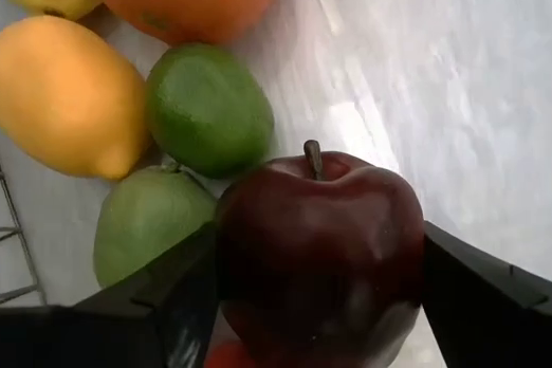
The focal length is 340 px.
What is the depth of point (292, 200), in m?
0.091
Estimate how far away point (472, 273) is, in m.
0.072
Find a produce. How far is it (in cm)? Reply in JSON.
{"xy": [62, 87], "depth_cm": 12.5}
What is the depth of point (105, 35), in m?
0.172
